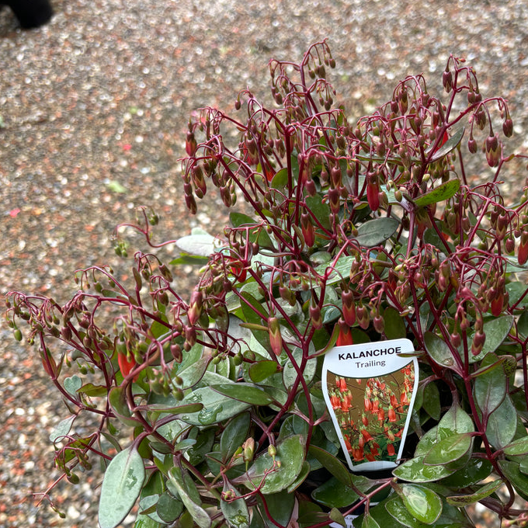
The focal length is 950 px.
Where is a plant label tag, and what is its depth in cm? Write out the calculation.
Position in the image: (370, 400)
Edges: (369, 470), (372, 342)
Size in pixels = √((372 - 369)² + (470 - 342)²) = 128 px
Actual size ≈ 8.5 cm
Depth = focal length · actual size / size in pixels = 950 · 8.5 / 128 = 63.1 cm
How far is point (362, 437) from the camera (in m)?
0.66
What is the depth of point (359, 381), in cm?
62.7
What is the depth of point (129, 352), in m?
0.53
